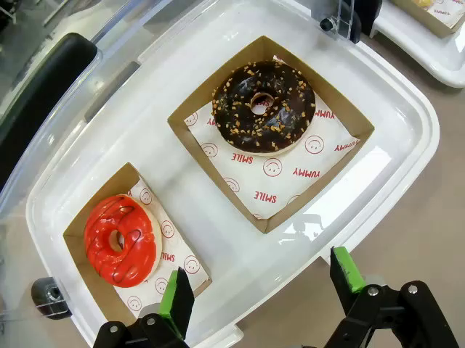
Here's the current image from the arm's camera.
1. Suppose a hand passes sideways just in front of the lens, blocking the red-glazed donut at [126, 267] later than the chocolate donut at [270, 132]. From which side, right or left, did it enter?
Right
2. Should someone behind the camera, looking the same way, grab the red-glazed donut at [126, 267] with their right or left hand if they want to reach across their body?
Right
